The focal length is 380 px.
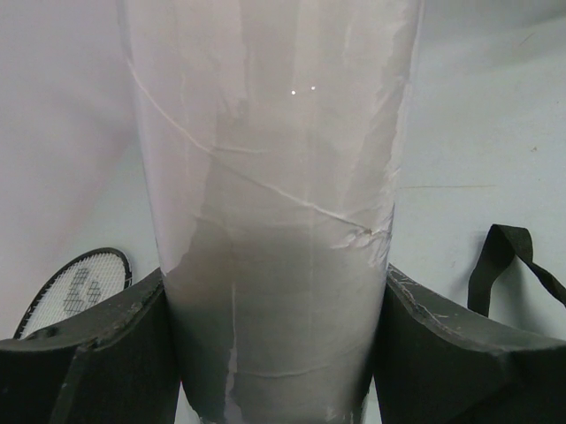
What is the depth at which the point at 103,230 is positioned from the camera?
0.563 metres

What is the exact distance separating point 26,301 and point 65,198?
0.557ft

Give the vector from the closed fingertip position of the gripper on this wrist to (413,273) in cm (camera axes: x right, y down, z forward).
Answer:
(9.0, 2.4, 11.1)

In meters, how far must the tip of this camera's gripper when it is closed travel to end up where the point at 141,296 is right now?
0.063

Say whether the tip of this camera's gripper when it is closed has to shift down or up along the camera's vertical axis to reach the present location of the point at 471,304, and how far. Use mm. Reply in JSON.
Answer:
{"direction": "down", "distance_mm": 35}

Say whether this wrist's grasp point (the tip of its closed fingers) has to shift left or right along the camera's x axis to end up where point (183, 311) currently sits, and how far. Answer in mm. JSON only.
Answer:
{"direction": "left", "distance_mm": 22}

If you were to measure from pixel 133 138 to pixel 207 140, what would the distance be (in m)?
0.707

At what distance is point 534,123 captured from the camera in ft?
0.882

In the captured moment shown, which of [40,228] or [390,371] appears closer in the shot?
[390,371]

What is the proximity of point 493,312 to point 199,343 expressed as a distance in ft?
0.633

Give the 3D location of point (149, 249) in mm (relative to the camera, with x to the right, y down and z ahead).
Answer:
(-162, 46, 464)

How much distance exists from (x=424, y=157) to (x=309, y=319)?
0.859 ft

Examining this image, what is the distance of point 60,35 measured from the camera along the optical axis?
63.3 cm

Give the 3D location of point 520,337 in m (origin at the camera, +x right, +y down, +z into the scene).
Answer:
(0.042, 0.022, 0.066)

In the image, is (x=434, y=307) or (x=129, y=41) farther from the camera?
(x=434, y=307)

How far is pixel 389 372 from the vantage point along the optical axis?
0.109 metres

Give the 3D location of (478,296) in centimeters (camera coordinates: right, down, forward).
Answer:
(11.2, 4.9, 21.6)

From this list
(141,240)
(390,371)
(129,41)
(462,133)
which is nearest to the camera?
(129,41)

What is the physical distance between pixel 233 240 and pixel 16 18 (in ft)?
2.361

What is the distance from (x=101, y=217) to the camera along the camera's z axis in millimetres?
594

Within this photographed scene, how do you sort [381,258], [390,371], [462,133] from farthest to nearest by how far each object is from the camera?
[462,133] → [390,371] → [381,258]

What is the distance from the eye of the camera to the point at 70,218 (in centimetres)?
63.3

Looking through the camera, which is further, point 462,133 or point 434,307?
point 462,133

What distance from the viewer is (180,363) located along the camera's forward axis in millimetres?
105

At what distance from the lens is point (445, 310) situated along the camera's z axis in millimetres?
87

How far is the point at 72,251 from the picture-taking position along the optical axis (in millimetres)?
587
